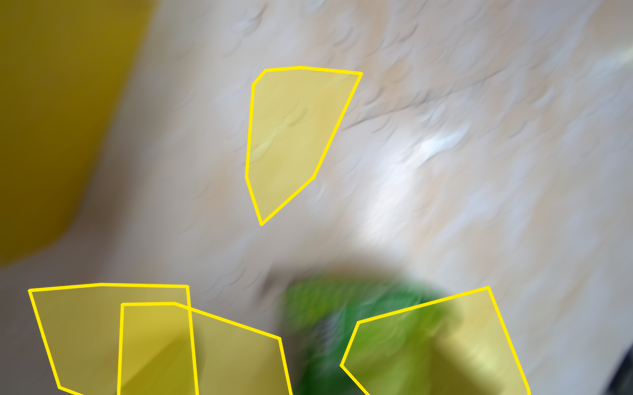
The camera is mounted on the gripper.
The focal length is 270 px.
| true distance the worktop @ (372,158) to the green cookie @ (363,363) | 6.7 cm |
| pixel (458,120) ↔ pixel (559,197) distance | 5.8 cm |
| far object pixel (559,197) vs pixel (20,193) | pixel (559,197) |
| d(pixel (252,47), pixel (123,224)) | 7.1 cm |
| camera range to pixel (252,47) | 8.8 cm |
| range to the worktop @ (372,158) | 10.0 cm |
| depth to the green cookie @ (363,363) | 8.9 cm |
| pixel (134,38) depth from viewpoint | 7.6 cm |
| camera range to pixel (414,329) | 9.1 cm |
